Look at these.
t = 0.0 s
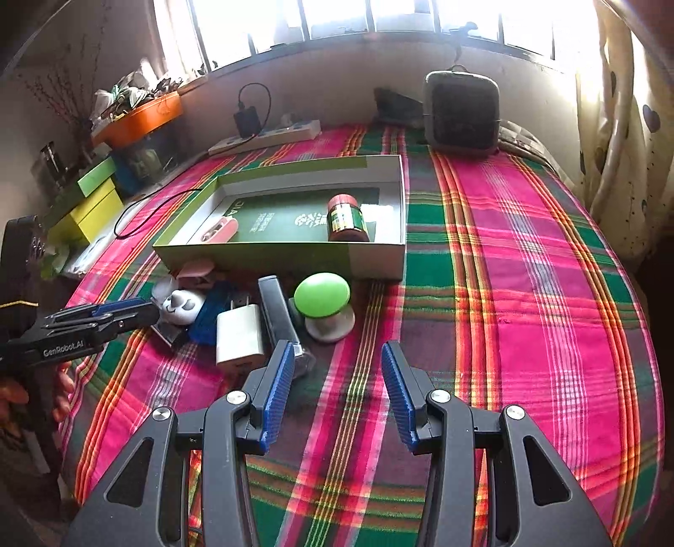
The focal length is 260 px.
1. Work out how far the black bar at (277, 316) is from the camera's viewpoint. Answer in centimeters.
15.1 centimeters.
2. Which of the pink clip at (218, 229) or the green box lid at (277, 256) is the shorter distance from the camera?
The green box lid.
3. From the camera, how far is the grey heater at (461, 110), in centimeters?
27.5 centimeters.
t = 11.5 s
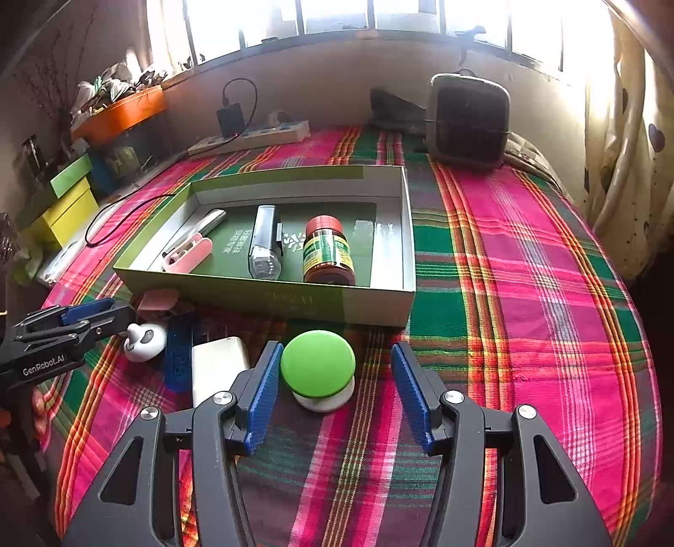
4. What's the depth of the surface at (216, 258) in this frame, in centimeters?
20.7 centimeters.
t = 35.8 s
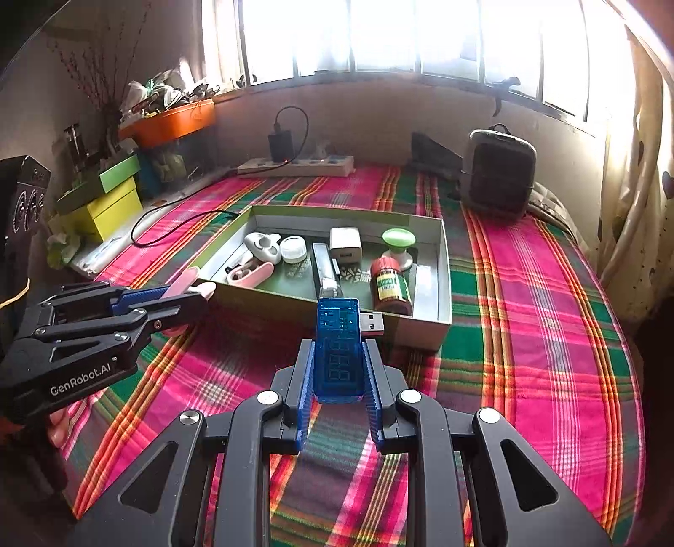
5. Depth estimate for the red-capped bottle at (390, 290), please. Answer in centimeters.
19.4 centimeters.
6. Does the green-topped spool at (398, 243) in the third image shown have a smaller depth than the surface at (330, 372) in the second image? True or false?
False.
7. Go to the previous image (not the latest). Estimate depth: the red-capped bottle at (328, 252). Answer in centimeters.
15.3 centimeters.
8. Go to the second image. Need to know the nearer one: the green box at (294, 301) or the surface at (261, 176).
The green box at (294, 301).
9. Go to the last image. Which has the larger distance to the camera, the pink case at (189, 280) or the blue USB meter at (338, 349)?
The pink case.
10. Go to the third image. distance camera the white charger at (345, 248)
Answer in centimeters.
25.9 centimeters.
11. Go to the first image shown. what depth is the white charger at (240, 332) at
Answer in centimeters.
15.4 centimeters.
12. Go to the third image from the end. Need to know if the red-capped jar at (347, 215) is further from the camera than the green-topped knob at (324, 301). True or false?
True.
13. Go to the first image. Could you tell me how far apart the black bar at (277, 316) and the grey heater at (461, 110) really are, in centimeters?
36.1 centimeters.
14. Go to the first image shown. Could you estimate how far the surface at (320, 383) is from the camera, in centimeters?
14.5 centimeters.
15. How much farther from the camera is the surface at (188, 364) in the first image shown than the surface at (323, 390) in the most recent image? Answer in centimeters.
5.5 centimeters.
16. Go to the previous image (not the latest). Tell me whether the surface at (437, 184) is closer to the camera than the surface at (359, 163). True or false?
True.
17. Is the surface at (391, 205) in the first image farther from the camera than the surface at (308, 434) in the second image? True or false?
True.
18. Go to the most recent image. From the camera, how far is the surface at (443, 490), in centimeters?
4.1 centimeters.
